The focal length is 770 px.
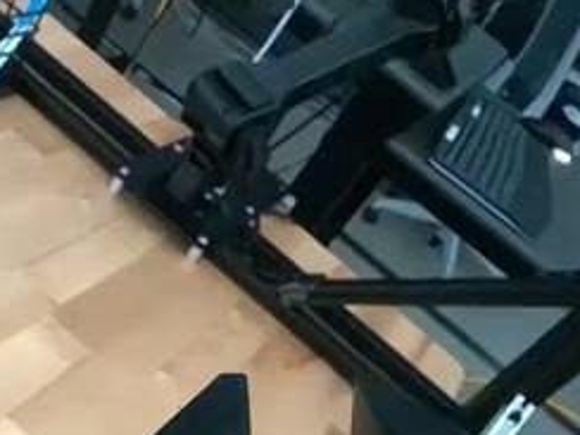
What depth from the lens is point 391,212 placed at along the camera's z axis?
10.313 ft

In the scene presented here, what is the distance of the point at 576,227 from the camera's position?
1.272 m

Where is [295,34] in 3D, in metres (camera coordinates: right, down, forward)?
(0.005, -0.257, 1.115)

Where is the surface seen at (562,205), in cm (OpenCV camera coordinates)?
(43.9, -1.7, 129.6)

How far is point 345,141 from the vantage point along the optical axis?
1.169 metres

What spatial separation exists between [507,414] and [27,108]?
557mm

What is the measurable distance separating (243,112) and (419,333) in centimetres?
34.4

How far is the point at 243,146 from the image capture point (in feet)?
2.406

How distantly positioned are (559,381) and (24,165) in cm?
52.3

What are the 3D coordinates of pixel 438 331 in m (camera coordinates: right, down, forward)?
(0.512, 0.402, 2.716)

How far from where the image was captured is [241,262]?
768 mm

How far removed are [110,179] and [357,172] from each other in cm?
49.4

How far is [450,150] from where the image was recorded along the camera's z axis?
117.4 centimetres

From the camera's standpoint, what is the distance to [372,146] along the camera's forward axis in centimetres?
115.6

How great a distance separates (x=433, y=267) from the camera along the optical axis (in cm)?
301.2

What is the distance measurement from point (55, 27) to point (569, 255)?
782 mm

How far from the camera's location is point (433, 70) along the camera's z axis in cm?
113.9

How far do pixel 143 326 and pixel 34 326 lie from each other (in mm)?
101
